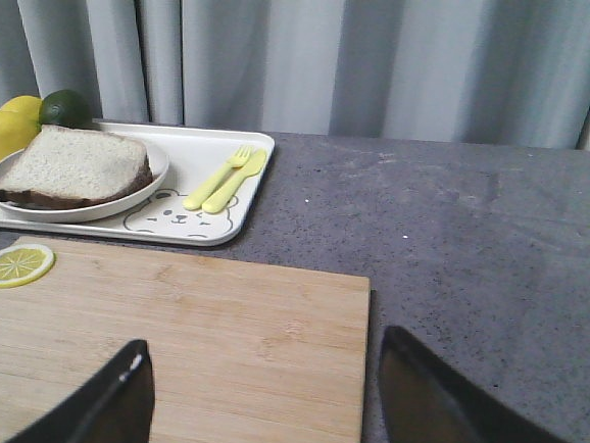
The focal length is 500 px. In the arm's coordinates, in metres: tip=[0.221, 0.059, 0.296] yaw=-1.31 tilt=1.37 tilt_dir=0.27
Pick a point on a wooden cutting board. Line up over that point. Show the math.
Wooden cutting board: at (257, 344)
Where the gripper would land: below the picture
Error right in the picture ≈ -0.015 m
Error up in the picture ≈ 0.178 m
Picture right, in the arm's axes = (cos(yaw), sin(yaw)) = (cos(-1.31), sin(-1.31)) = (0.258, -0.966)
Picture up, in the arm's axes = (-sin(yaw), cos(yaw)) = (0.966, 0.258)
Move = error right × picture right + error up × picture up = -0.015 × (0.258, -0.966) + 0.178 × (0.966, 0.258) = (0.168, 0.060) m
New position = tip + move = (0.221, 0.059) + (0.168, 0.060) = (0.389, 0.119) m
Distance to move = √(0.168² + 0.060²) = 0.178 m
Lined up before the move (within 0.02 m)? 0.178 ≥ 0.02, so no
